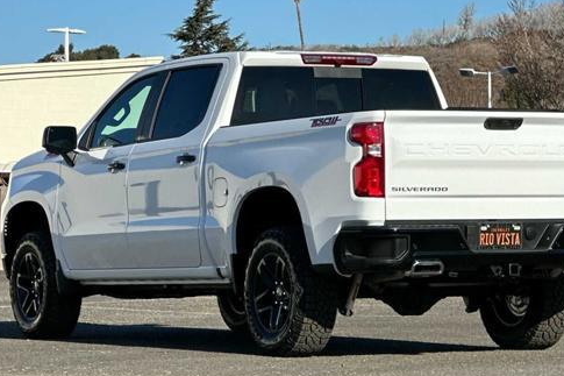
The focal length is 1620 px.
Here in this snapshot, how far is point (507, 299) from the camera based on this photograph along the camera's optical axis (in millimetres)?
12117

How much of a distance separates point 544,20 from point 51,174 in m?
52.4

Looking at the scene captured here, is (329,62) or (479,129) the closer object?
(479,129)

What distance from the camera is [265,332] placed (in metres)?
11.0

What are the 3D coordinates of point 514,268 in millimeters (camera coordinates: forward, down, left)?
(10633, 527, -1526)

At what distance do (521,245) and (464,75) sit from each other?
1650 inches

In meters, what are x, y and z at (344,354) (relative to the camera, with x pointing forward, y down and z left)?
(11.34, 1.16, -0.44)

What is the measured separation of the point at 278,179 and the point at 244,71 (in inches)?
59.2

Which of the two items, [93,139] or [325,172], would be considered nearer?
[325,172]

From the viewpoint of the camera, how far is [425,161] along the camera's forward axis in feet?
33.6

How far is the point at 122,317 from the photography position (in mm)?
16998

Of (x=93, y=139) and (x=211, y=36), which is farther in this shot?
(x=211, y=36)

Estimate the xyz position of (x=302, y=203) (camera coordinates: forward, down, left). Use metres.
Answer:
(10.55, 0.10, -0.14)

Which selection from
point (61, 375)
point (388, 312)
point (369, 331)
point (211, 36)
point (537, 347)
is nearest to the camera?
point (61, 375)

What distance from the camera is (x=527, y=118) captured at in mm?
10650

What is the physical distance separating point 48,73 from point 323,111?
2790 centimetres

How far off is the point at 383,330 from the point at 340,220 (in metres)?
4.22

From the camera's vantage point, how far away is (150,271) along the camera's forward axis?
1230 cm

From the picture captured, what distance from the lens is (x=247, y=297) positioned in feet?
36.7

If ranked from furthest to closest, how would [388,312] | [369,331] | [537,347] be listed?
[388,312] → [369,331] → [537,347]

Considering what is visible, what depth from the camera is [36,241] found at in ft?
44.7

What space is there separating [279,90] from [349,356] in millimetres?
2193

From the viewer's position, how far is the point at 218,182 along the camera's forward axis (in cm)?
1146
